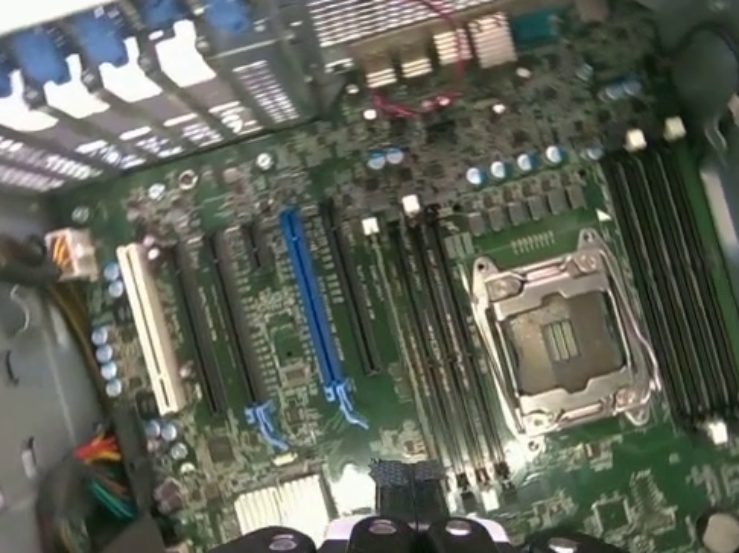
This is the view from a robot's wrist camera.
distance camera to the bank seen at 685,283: 0.302 m
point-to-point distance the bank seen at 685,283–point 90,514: 0.307 m
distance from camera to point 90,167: 0.289 m
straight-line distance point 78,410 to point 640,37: 0.344 m
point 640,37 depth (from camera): 0.306 m
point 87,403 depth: 0.306 m
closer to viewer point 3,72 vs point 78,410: point 3,72
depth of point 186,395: 0.315 m
